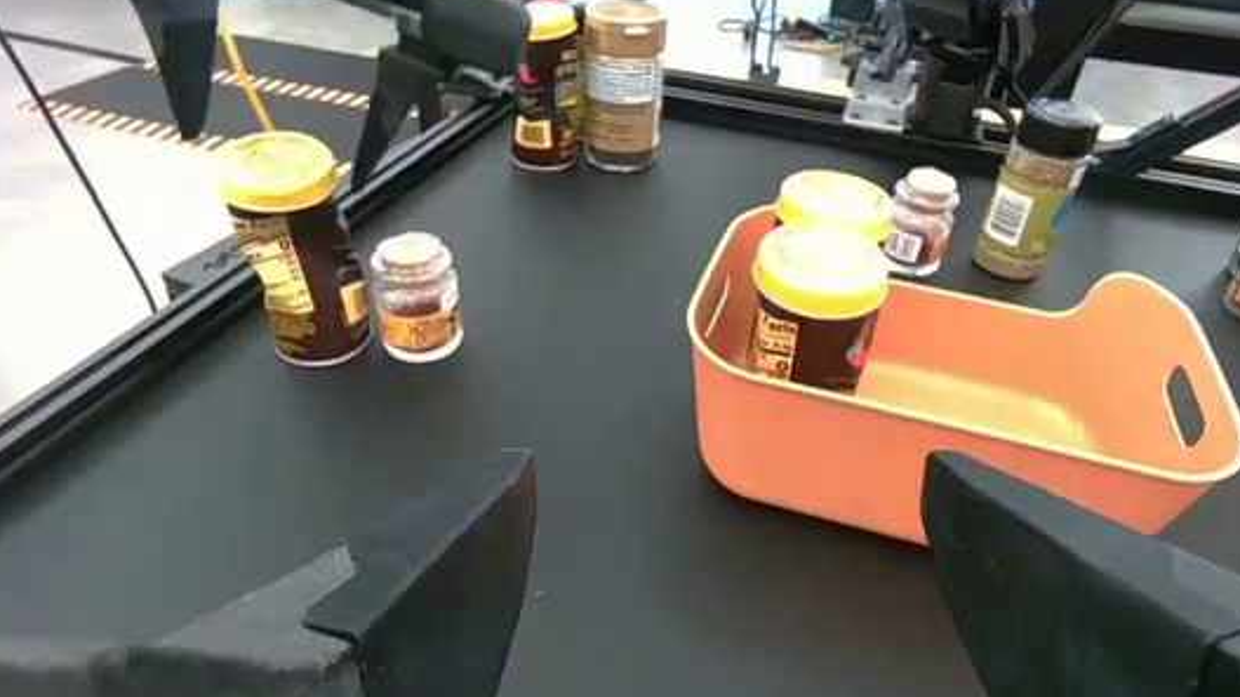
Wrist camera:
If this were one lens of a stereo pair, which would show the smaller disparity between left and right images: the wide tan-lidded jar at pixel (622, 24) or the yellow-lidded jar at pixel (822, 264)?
The wide tan-lidded jar
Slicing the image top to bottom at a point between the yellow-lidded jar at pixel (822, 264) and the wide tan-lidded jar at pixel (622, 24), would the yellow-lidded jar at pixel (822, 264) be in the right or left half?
Right
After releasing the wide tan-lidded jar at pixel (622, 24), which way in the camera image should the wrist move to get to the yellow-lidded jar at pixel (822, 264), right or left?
Right
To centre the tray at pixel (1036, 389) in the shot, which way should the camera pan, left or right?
Right
